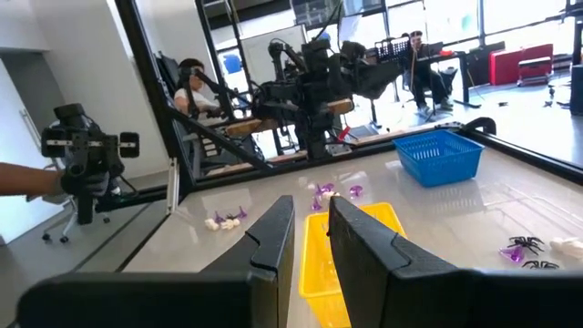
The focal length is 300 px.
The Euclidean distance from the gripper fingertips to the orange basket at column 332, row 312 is 20.9 cm.
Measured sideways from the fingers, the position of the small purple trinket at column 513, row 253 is 22.6 cm to the right.
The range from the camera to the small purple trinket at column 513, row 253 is 31.1 cm.
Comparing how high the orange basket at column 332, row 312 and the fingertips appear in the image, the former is lower.
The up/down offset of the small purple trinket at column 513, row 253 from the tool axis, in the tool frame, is 14.4 cm down.
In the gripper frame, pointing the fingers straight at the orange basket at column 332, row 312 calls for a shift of 2.9 cm to the right and 17.3 cm down.
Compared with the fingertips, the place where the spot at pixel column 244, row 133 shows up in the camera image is higher.
